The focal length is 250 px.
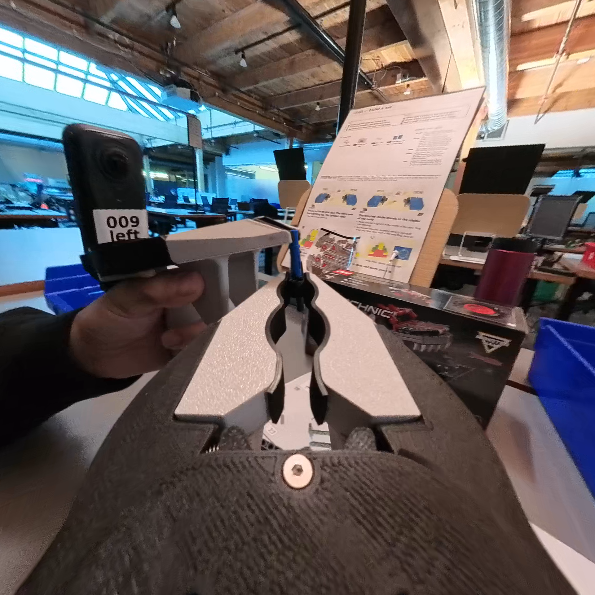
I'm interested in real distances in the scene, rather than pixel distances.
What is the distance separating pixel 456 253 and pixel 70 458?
190.9cm

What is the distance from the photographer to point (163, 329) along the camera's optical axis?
0.185 metres

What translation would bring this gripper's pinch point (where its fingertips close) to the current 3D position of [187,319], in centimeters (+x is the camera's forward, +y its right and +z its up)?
(2.6, -7.8, -3.0)

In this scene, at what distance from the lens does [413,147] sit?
493mm

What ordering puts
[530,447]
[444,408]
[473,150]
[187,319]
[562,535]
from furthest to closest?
[473,150], [530,447], [562,535], [187,319], [444,408]

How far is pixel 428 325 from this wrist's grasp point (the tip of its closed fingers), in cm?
22.5

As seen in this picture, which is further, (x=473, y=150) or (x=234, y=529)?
(x=473, y=150)

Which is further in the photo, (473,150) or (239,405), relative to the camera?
(473,150)

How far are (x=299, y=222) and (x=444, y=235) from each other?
0.310m

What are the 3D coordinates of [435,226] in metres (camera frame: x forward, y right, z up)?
(0.431, 0.239, 0.123)

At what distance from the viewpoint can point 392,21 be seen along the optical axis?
337.7 cm

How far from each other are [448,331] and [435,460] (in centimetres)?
27.9

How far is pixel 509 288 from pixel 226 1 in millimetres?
5090

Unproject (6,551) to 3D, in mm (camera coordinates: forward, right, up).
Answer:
(177, -207, -180)

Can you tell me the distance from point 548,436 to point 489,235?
145.1 cm

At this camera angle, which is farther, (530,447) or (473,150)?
(473,150)

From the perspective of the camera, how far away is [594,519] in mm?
223

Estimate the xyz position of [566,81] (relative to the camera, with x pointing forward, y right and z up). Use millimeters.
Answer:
(4147, 4460, 3590)

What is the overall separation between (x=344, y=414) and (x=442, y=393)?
0.092 ft

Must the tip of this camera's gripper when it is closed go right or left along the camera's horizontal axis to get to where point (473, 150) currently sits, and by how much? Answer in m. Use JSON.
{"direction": "right", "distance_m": 0.874}

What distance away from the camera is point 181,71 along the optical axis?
15.498 feet

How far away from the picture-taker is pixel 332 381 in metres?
0.072

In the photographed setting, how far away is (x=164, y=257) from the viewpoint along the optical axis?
0.132 meters

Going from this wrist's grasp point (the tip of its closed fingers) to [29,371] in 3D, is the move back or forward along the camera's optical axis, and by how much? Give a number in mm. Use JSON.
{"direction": "forward", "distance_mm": 34}

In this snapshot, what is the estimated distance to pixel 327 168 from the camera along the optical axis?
0.593m

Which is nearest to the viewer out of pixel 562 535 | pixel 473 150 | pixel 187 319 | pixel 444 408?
pixel 444 408

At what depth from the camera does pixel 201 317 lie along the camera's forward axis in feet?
0.499
